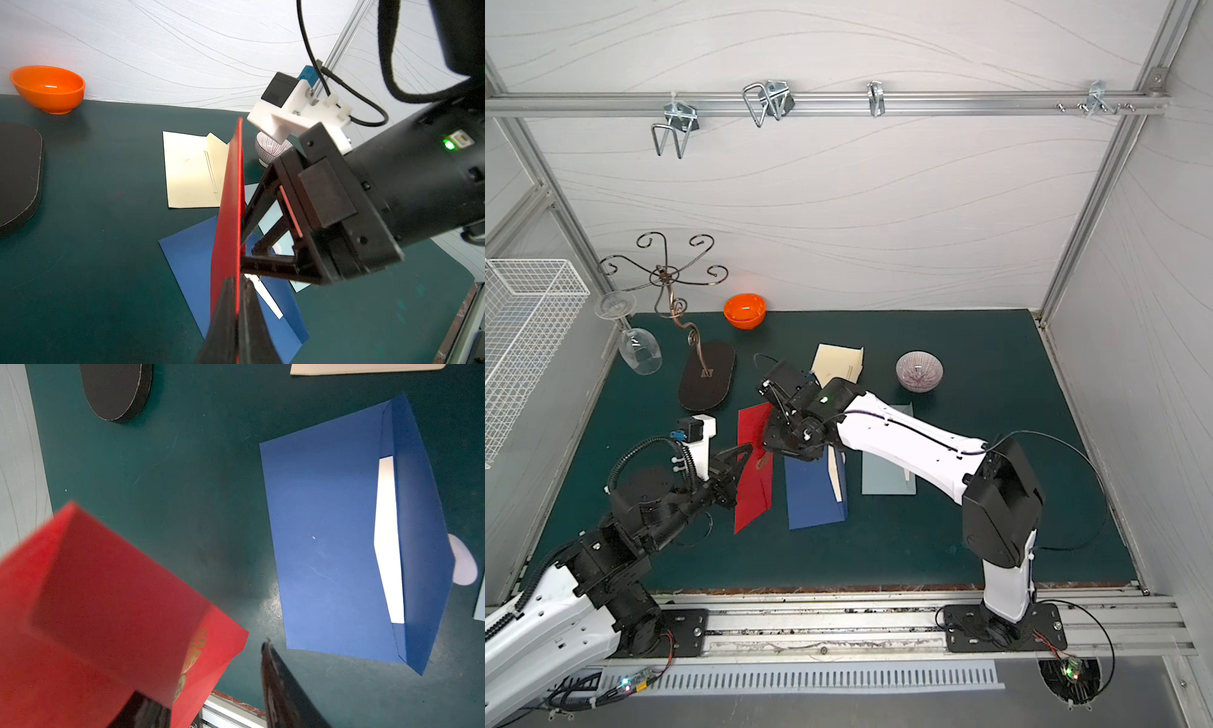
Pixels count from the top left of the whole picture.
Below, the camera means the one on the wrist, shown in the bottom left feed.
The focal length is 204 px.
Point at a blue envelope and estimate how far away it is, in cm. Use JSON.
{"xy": [327, 538], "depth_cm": 20.2}
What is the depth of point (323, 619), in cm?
21.7
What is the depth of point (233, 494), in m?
0.239
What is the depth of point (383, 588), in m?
0.188
